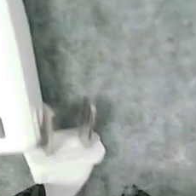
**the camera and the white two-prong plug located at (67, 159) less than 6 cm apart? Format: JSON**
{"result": false}

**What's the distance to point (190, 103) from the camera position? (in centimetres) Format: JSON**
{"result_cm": 12.1}

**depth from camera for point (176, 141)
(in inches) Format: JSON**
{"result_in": 5.0}

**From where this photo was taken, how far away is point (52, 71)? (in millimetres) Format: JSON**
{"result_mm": 119}

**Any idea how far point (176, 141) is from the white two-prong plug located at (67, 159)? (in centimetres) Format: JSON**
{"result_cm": 3.6}

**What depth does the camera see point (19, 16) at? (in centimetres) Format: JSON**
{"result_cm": 10.1}

